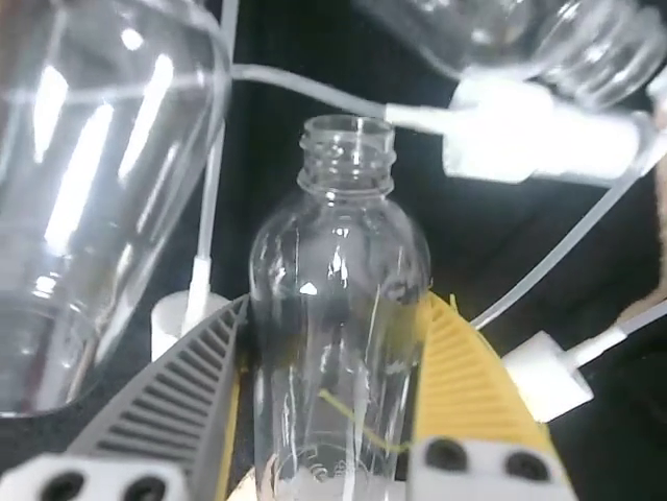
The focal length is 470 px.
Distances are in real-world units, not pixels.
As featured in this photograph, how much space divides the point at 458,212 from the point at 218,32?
0.265 feet

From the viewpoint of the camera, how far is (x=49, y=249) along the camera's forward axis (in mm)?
138

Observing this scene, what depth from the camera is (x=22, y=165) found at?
128mm

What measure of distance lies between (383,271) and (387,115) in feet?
0.163

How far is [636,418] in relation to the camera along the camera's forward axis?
0.165 meters

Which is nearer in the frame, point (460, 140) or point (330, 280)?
point (330, 280)

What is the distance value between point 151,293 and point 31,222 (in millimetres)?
38

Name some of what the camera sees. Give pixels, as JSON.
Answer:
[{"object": "clear uncapped bottle", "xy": [340, 281]}]

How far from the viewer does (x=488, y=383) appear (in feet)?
0.318

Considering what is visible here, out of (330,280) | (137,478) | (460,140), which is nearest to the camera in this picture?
(137,478)

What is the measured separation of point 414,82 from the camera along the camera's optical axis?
124mm

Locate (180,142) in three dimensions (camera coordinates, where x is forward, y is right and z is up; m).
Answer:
(0.127, -0.038, 0.027)

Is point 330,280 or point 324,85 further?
point 324,85

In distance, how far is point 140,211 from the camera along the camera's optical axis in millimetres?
134

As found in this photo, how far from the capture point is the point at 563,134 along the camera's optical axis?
0.383 feet

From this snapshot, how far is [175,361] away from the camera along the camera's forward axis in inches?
3.93

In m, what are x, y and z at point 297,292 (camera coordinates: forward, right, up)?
(0.096, -0.005, -0.010)

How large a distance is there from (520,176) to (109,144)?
4.19 inches
